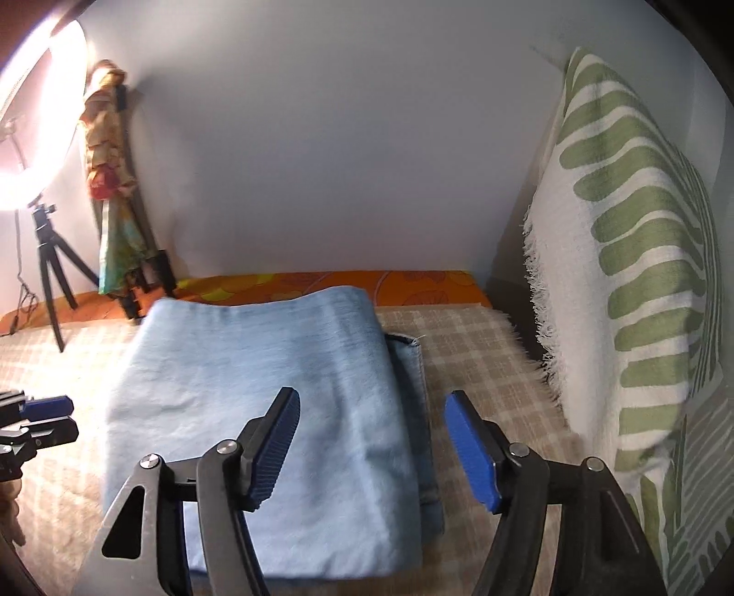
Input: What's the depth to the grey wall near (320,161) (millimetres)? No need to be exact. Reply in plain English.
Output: About 289 mm from the camera.
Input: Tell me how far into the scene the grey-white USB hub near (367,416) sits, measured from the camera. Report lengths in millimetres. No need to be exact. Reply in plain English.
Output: I can't see the grey-white USB hub here.
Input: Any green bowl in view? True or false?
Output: false
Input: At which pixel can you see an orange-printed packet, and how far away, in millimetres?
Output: I don't see an orange-printed packet.
